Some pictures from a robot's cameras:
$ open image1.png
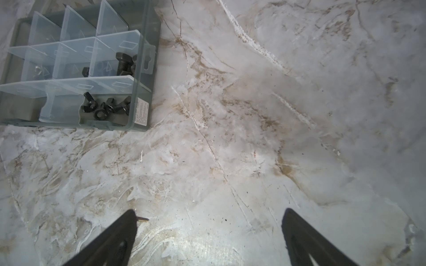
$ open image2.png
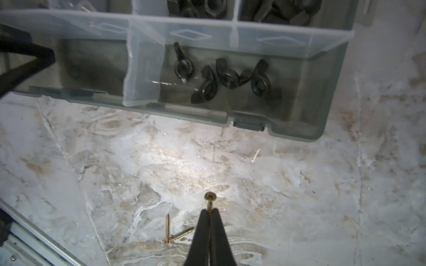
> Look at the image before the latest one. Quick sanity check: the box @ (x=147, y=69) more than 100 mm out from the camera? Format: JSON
{"value": true}
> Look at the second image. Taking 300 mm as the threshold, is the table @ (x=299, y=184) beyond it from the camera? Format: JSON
{"value": false}
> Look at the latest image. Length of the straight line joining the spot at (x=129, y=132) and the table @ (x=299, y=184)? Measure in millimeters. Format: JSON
{"value_mm": 212}
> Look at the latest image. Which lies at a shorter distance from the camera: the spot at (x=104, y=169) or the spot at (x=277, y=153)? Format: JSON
{"value": "spot at (x=277, y=153)"}
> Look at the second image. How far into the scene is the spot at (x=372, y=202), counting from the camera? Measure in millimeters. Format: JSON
{"value_mm": 158}
